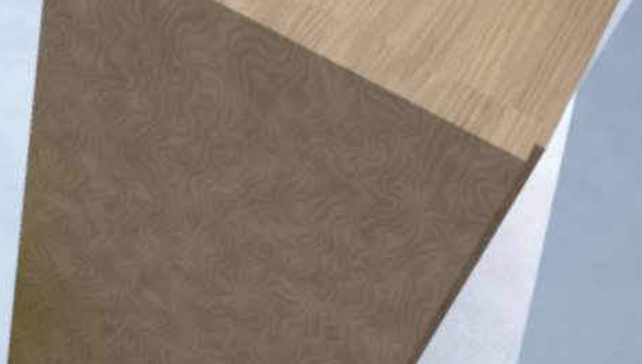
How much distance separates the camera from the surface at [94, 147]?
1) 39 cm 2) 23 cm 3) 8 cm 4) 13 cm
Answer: 1) 39 cm
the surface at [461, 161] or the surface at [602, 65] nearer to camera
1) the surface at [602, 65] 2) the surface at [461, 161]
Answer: 2) the surface at [461, 161]
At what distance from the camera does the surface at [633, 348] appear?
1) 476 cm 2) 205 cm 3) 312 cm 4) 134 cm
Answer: 2) 205 cm
